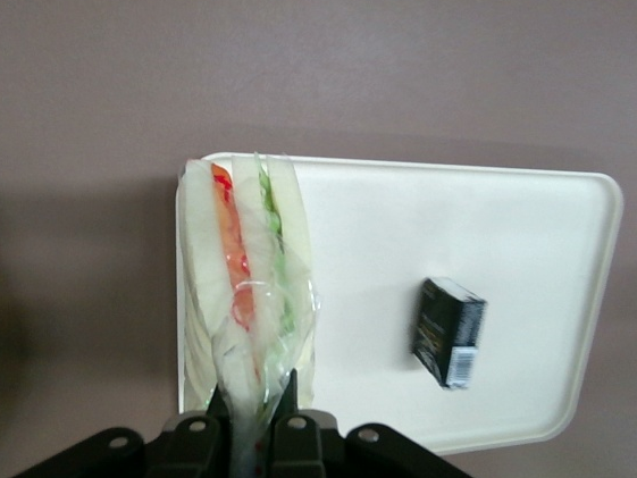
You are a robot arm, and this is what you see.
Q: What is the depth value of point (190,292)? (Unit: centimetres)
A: 16.8cm
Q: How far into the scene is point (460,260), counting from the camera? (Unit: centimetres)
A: 38.0cm
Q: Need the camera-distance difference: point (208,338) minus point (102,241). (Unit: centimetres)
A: -15.0cm
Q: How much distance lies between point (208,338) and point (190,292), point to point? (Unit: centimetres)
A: 2.3cm
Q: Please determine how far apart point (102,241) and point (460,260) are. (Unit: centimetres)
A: 28.3cm
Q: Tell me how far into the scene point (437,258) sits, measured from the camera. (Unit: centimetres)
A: 37.4cm
